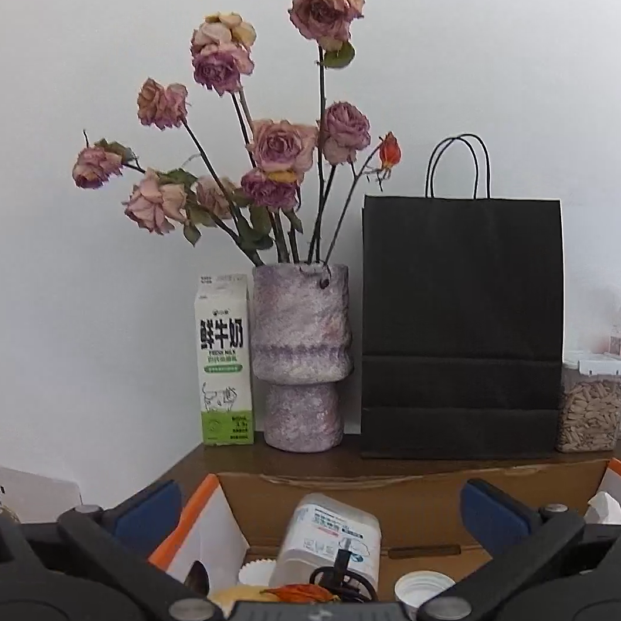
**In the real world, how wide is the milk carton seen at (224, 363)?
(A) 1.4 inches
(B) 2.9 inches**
(B)

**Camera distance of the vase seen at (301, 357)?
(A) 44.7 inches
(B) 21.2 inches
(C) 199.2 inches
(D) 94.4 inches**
(B)

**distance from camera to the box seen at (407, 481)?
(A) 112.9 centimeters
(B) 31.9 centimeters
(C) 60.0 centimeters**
(B)

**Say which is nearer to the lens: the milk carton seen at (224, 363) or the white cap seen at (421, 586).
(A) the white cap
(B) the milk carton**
(A)

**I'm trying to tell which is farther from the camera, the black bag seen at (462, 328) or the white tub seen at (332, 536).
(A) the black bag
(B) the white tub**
(A)

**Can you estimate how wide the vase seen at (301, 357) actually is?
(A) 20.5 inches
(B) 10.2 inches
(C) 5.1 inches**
(C)

